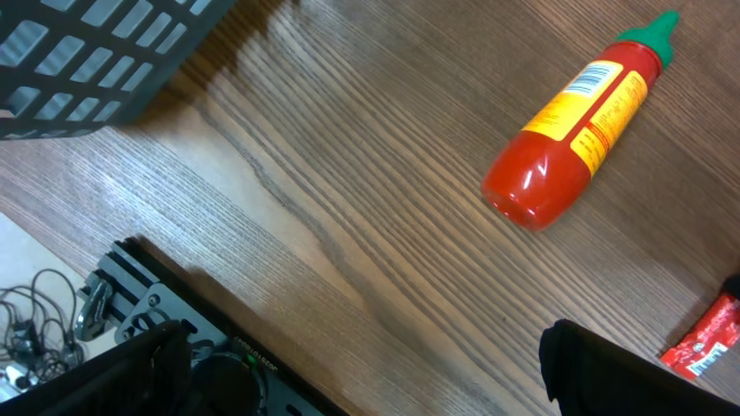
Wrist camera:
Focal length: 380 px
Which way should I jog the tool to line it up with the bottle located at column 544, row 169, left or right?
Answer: From the hand's current position, the bottle located at column 544, row 169 is to the right.
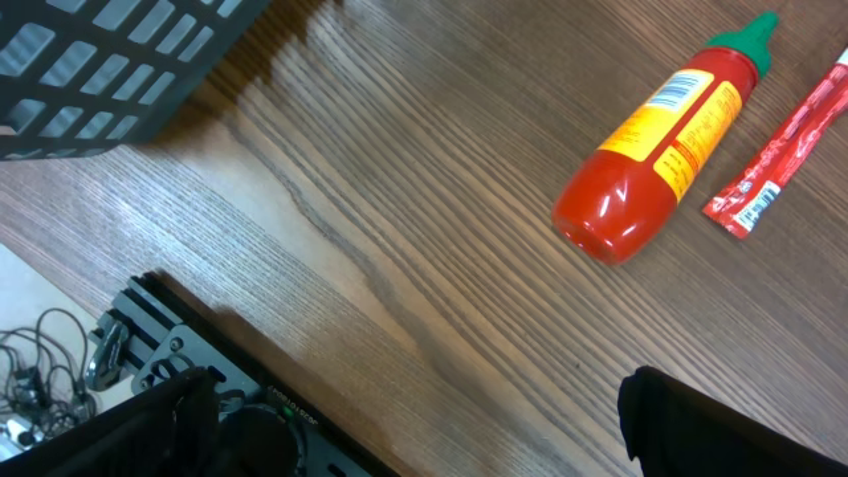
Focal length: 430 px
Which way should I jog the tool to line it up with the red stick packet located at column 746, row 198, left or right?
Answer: From the hand's current position, the red stick packet located at column 746, row 198 is to the right.
